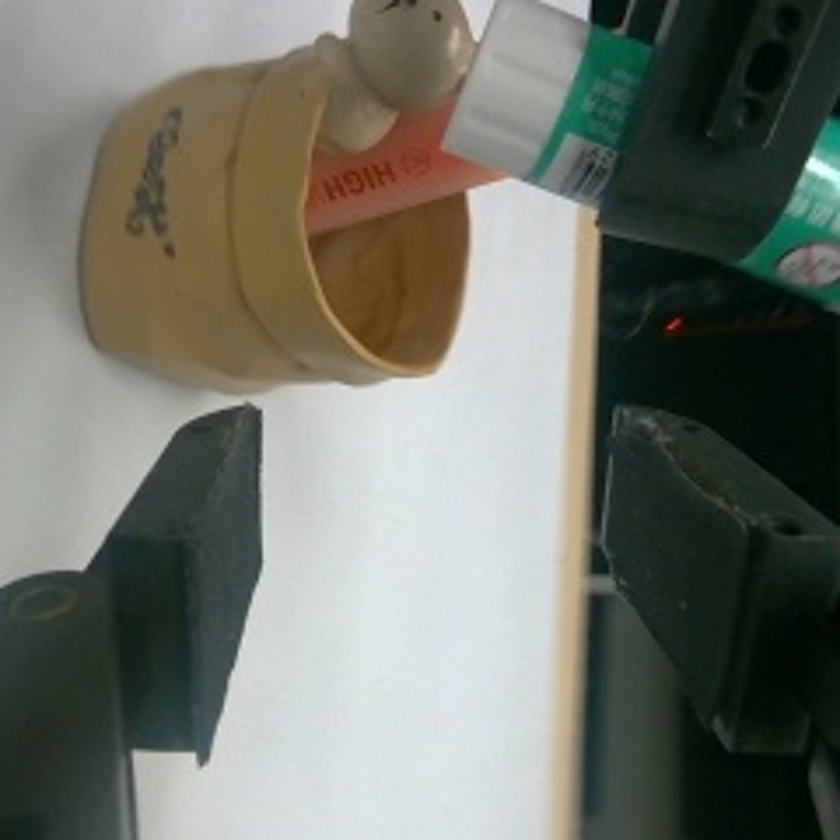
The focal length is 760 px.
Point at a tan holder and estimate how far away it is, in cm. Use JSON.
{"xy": [267, 306], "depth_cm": 15.6}
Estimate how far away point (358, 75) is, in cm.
15.2
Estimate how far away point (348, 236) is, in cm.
21.7
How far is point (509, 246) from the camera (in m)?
0.408
